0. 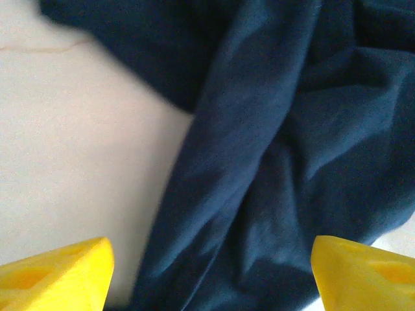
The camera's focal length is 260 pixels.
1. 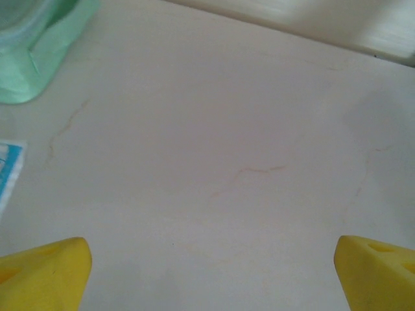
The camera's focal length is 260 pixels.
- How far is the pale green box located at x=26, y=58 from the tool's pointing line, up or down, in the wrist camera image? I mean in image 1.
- 5.0 centimeters up.
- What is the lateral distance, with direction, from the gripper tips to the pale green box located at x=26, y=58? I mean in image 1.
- 18.1 centimeters left.
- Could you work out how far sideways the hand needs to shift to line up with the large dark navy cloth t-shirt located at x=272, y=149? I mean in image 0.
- 4.2 centimeters right.
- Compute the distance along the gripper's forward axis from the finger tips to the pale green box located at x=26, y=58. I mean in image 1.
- Approximately 19.3 centimeters.
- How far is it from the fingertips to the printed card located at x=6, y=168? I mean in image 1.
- Approximately 25.5 centimeters.
